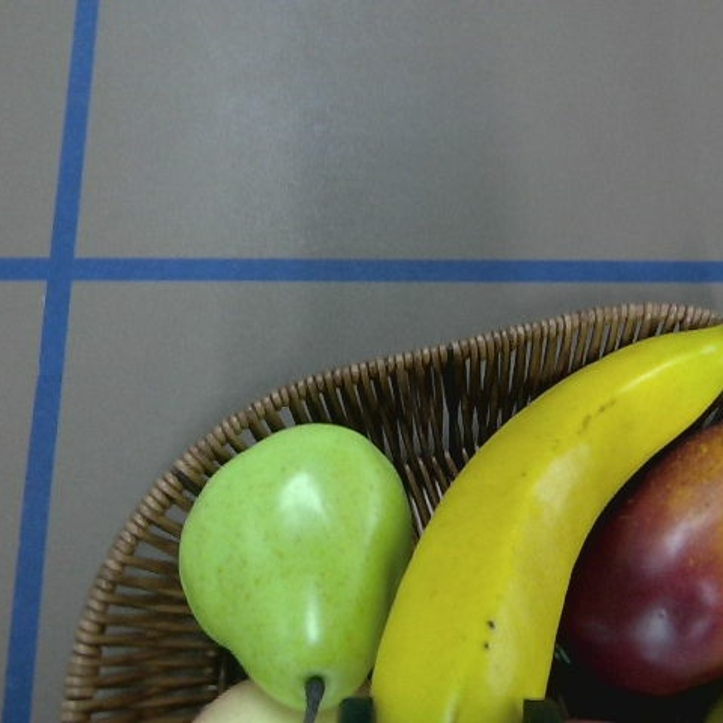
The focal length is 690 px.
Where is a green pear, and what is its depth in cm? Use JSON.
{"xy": [297, 558], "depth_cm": 19.5}
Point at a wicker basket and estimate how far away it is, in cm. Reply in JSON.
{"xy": [404, 395], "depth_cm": 26.1}
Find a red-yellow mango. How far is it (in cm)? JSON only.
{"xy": [720, 549], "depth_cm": 20.3}
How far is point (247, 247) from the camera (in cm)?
29.6
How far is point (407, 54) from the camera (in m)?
0.32
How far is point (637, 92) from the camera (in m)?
0.33
